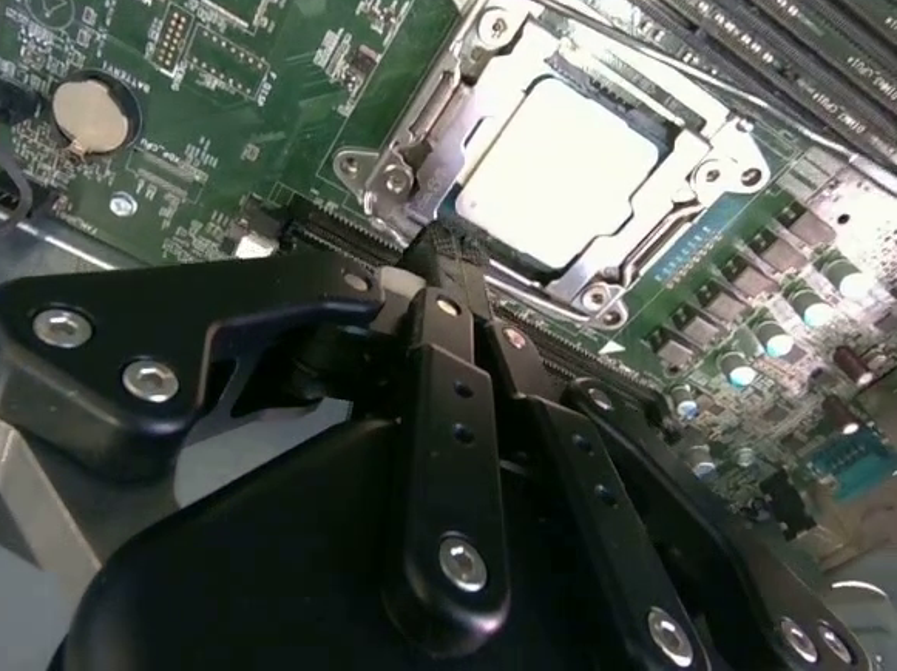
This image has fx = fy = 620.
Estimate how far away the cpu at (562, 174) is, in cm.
16.1
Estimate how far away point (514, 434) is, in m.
0.101
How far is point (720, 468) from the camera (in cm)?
22.7
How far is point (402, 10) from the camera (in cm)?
14.8
